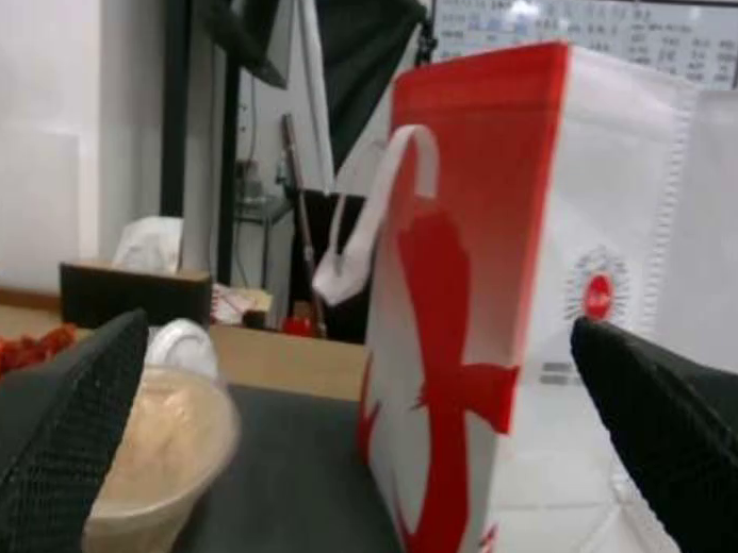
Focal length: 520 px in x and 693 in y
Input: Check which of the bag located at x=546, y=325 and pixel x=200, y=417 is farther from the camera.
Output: Pixel x=200, y=417
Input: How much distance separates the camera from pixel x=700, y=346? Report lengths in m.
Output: About 0.298 m
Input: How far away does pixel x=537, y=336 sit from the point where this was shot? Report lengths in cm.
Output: About 27.4 cm
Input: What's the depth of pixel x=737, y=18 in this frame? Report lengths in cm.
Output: About 261.9 cm
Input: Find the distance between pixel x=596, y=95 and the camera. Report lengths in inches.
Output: About 10.5 in
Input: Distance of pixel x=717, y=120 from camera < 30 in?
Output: Yes
